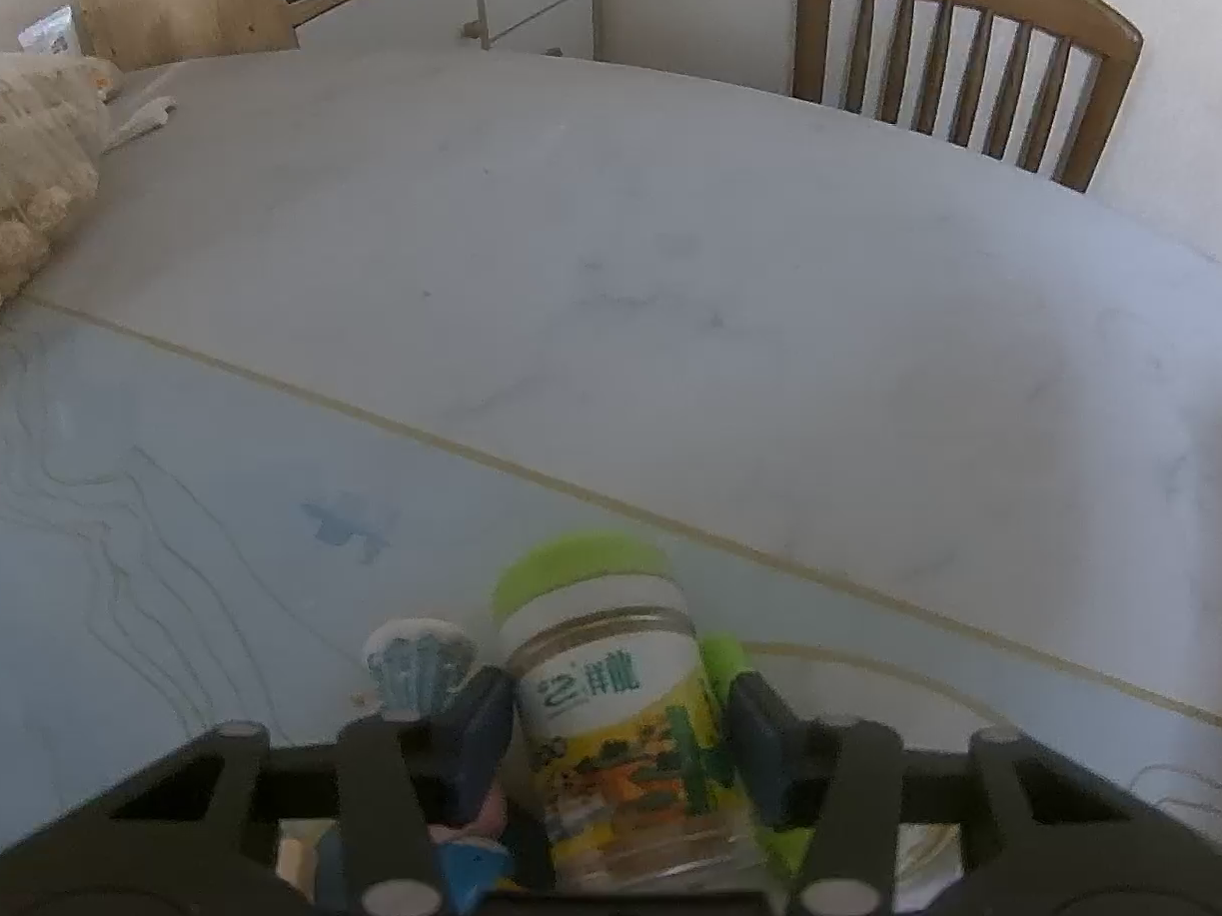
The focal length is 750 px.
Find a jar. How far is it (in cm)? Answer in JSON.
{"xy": [631, 766], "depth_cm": 12.5}
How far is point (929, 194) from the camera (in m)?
0.324
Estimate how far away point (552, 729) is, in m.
0.132
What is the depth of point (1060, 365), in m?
0.258
